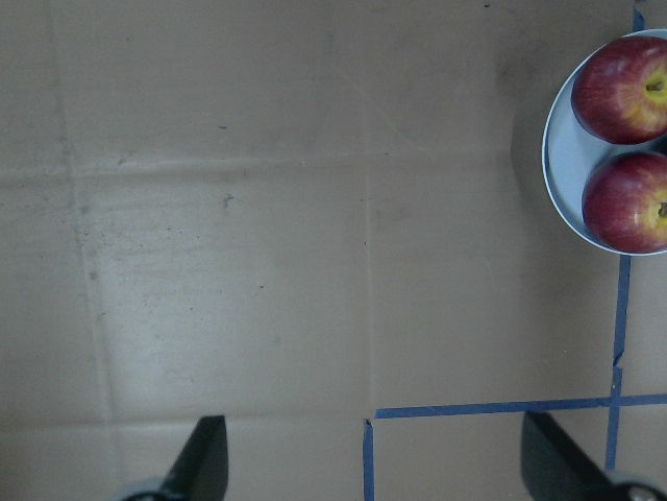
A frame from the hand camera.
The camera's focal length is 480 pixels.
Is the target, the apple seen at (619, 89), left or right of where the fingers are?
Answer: Right
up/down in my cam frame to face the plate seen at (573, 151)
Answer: Up
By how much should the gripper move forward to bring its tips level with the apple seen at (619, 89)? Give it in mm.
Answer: 196 millimetres
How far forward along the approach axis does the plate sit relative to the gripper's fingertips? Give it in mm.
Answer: 261 millimetres
